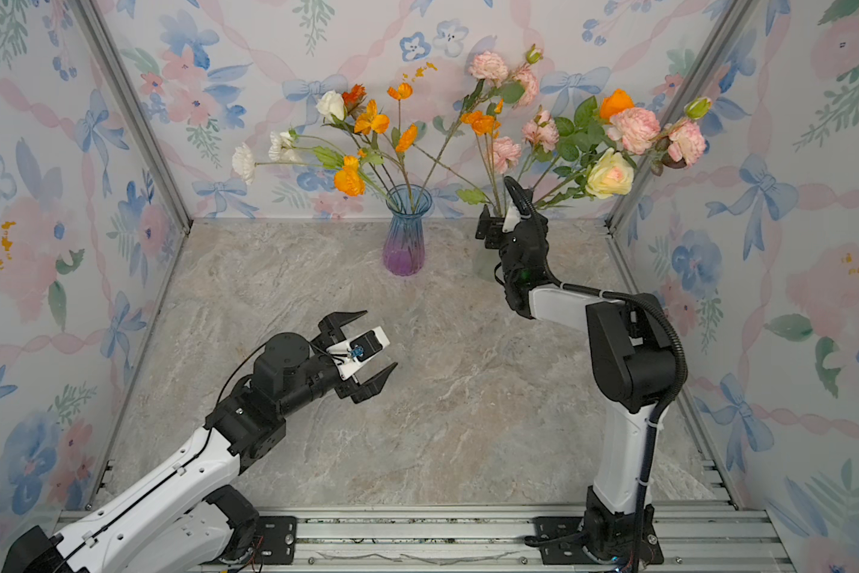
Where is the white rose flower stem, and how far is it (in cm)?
(331, 105), 83.8 cm
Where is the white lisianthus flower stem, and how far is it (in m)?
(286, 146), 0.811 m
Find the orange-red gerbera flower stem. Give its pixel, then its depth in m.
(352, 101), 0.886 m
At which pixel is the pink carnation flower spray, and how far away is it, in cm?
(523, 89), 90.7 cm
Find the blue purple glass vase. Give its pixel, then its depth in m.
(403, 255), 1.083 m
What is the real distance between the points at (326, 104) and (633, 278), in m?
0.905
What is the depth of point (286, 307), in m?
1.059
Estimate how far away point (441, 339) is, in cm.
101.1
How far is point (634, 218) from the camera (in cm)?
119.2
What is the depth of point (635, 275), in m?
1.186
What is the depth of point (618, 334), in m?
0.572
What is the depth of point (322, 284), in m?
1.104
